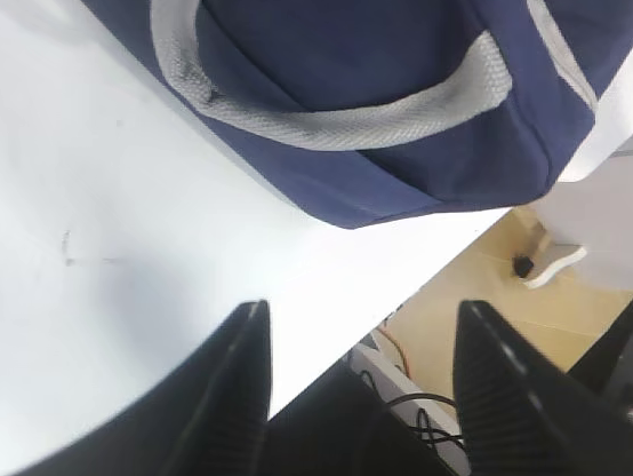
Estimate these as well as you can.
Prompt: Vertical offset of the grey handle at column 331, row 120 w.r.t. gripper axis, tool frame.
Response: 2.7 centimetres up

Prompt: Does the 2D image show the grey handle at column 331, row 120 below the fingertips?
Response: no

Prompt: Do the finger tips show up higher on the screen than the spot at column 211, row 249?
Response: no

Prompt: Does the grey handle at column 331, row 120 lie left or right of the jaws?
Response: left

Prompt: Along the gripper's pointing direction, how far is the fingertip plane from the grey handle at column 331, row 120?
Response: about 8.7 centimetres

